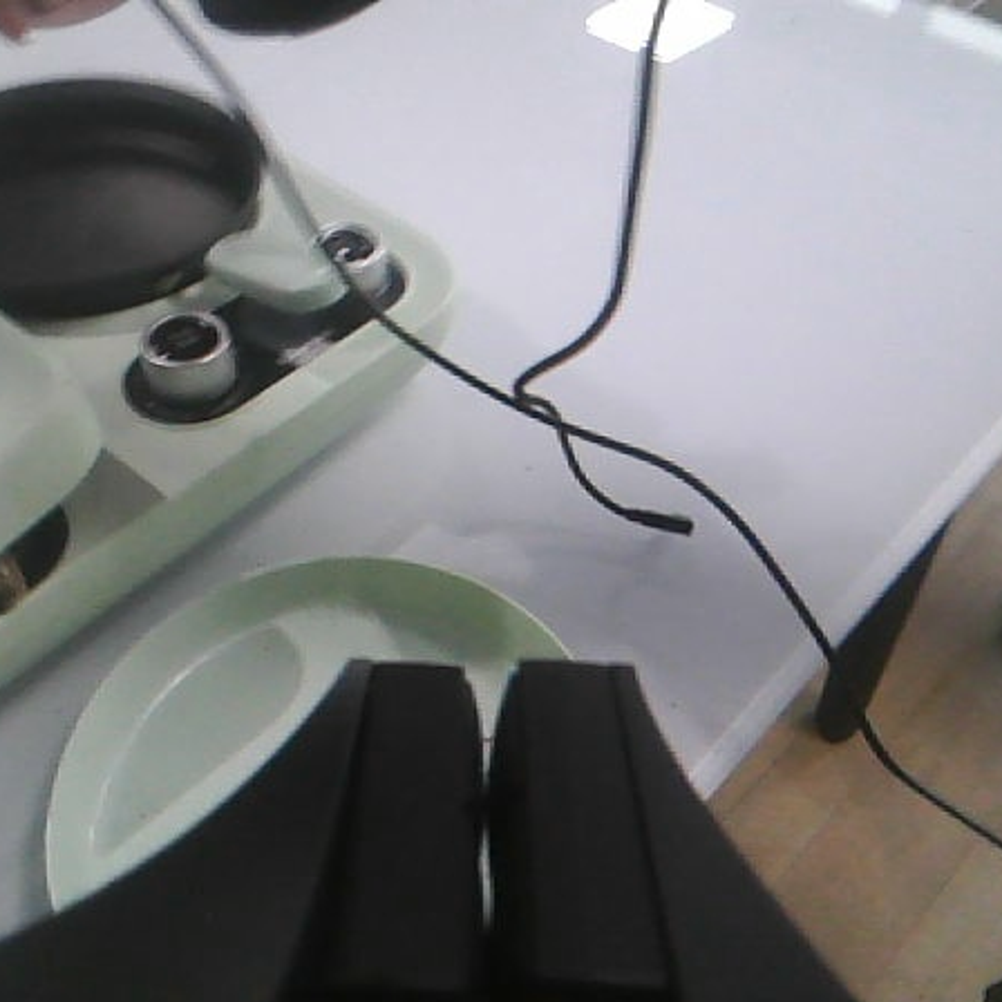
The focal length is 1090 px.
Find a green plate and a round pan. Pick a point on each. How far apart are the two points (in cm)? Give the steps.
Green plate: pixel (209, 694), depth ≈ 39.5 cm
Round pan: pixel (74, 200), depth ≈ 50.8 cm
Gap in the image plane ≈ 22.5 cm
Depth gap = 50.8 − 39.5 = 11.3 cm
Straight-line distance = √(gap in the image plane² + depth gap²) = √(22.5² + 11.3²) = 25.2 cm
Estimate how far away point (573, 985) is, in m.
0.065
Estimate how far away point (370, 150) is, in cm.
64.8
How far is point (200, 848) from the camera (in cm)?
7.3
